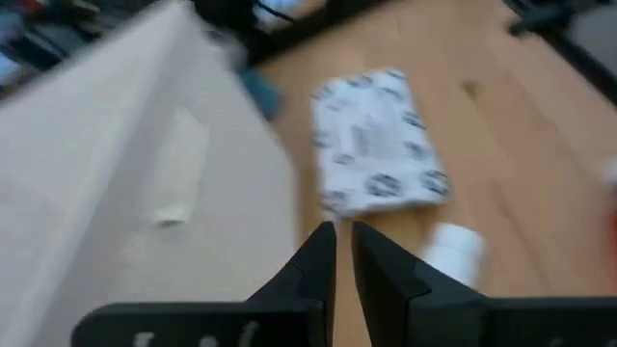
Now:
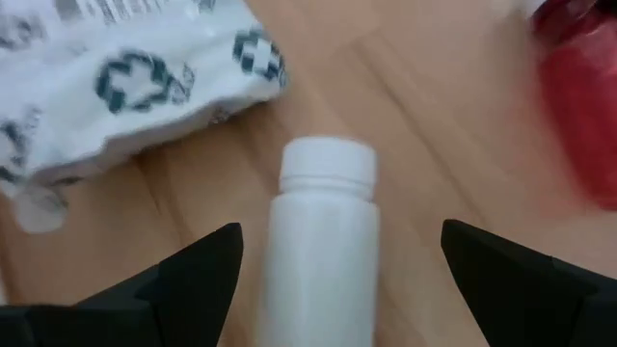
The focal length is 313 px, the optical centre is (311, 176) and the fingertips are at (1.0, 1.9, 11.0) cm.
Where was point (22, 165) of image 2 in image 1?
[342, 207]
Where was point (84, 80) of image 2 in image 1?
[364, 181]
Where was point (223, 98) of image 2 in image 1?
[417, 199]
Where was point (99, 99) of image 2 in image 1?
[368, 189]
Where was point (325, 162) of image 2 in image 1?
[454, 236]
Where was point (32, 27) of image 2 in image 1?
[351, 158]
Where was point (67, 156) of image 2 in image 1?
[355, 207]
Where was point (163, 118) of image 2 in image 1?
[391, 201]
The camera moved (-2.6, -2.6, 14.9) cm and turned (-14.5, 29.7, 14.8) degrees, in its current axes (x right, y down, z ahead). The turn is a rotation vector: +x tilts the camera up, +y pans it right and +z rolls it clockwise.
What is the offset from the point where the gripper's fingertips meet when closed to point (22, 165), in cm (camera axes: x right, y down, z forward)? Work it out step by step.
In image 1: (342, 207)
Lens distortion: small
With the camera's turn undone = (342, 207) rotated by (14.5, -29.7, -14.8) degrees = (169, 139)
Shift in x = 169 - 22 = 147 px
Pixels from centre = 169 - 311 = -142 px
Depth = (focal length · move right - pixels from centre · move ahead) / shift = (313 · (-2.6) - (-142) · 14.9) / 147 = (-813.8 - (-2115.8)) / 147 = 1302 / 147 = 8.9 cm
Right of the camera = (x - centre x) · depth / focal length = (22 - 311) · 8.9 / 313 = -8.2 cm
Down from the camera = (y - centre y) · depth / focal length = (165 - 176) · 8.9 / 313 = -0.3 cm
From the fingertips = (right, down, depth) - fingertips = (-8.2, -0.3, 8.9) - (1.0, 1.9, 11.0) = (-9.2, -2.2, -2.1) cm
If I closed now, would that point be between the fingertips? no
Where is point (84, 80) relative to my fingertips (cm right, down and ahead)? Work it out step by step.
In image 1: (364, 181)
Lens distortion: small
With the camera's turn undone = (364, 181) rotated by (14.5, -29.7, -14.8) degrees = (185, 105)
Shift in x = 185 - 84 = 101 px
Pixels from centre = 185 - 311 = -126 px
Depth = (focal length · move right - pixels from centre · move ahead) / shift = (313 · (-2.6) - (-126) · 14.9) / 101 = (-813.8 - (-1877.4)) / 101 = 1063.6 / 101 = 10.5 cm
Right of the camera = (x - centre x) · depth / focal length = (84 - 311) · 10.5 / 313 = -7.6 cm
Down from the camera = (y - centre y) · depth / focal length = (80 - 176) · 10.5 / 313 = -3.2 cm
From the fingertips = (right, down, depth) - fingertips = (-7.6, -3.2, 10.5) - (1.0, 1.9, 11.0) = (-8.6, -5.1, -0.5) cm
If I closed now, would that point be between the fingertips? no
